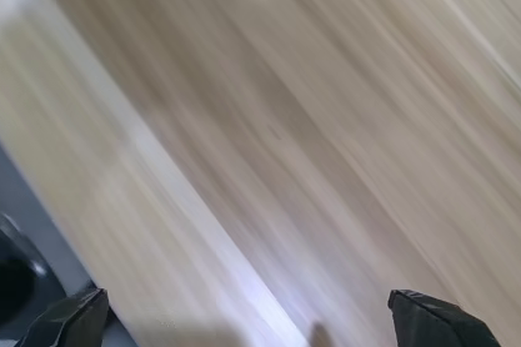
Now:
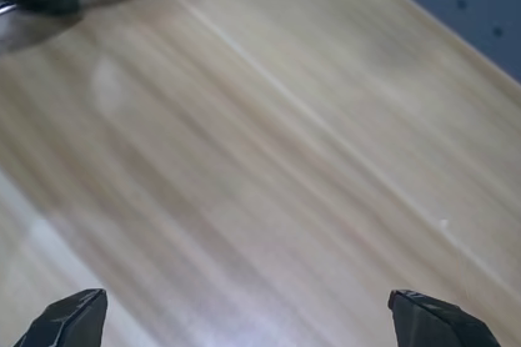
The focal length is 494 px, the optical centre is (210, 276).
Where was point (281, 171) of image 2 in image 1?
[447, 120]
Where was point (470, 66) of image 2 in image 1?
out of view
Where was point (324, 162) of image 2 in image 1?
[501, 115]
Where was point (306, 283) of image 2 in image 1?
[463, 262]
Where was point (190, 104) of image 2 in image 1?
[343, 23]
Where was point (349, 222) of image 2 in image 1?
out of view
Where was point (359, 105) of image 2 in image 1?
out of view
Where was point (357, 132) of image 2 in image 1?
out of view
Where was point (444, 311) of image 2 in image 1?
on the gripper
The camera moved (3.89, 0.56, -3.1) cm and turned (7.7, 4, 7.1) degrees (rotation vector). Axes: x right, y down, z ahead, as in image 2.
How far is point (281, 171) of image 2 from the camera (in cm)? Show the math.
Same point in image 1: (447, 120)
Lens distortion: small
With the camera's turn undone = (447, 120) rotated by (-7.7, -4, -7.1) degrees = (383, 170)
Disparity in x = 383 − 281 = 102 px
Pixels from centre = 383 − 210 = 173 px
Depth = (focal length × move right − pixels from centre × move ahead) ÷ disparity = (494 × 3.89 − 173 × (-3.1)) ÷ 102 = (1921.66 − (-536.3)) ÷ 102 = 2457.96 ÷ 102 = 24.1 cm
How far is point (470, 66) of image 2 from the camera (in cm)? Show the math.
Same point in image 1: out of view, so can't triangulate
Depth by eye ≈ 25.8 cm
